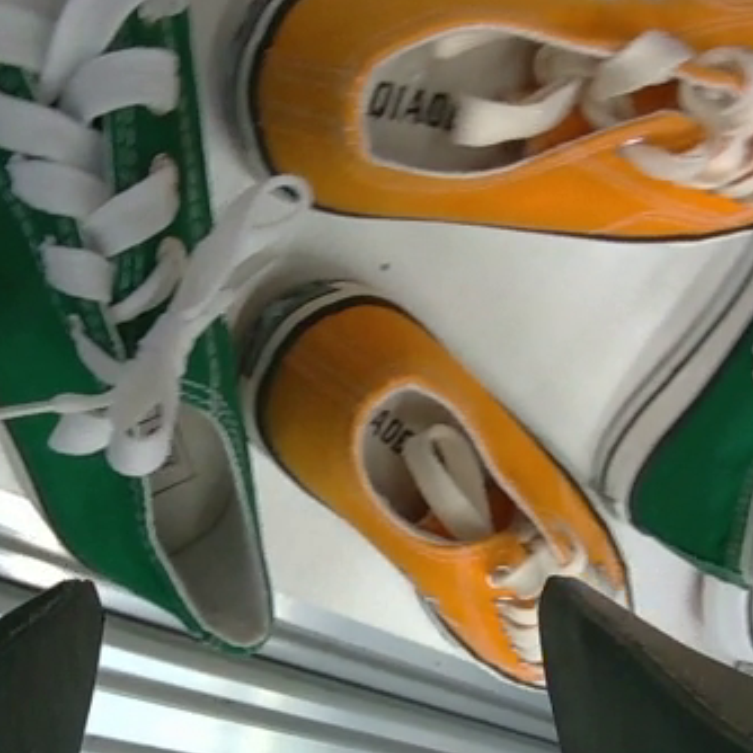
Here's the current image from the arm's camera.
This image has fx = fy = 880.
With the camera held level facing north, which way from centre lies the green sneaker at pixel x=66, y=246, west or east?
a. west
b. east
a
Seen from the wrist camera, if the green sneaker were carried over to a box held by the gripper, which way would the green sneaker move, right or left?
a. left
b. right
b
